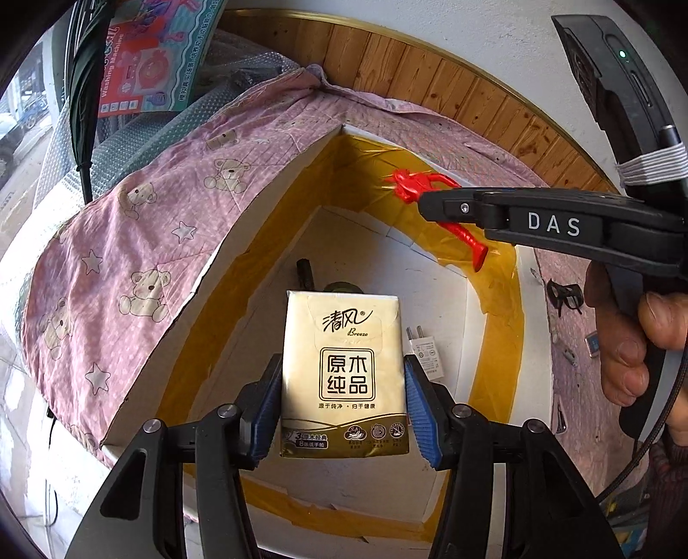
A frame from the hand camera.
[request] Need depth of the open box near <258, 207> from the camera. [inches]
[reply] 6.1 inches
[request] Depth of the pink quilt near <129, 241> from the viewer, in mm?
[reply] 216 millimetres
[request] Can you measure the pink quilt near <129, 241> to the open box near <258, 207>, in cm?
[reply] 19.0 centimetres
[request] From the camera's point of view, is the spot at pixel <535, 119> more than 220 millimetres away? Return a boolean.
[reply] true
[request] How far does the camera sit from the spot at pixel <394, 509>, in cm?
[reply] 17.2 centimetres
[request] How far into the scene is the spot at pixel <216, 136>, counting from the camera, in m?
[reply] 0.349 metres
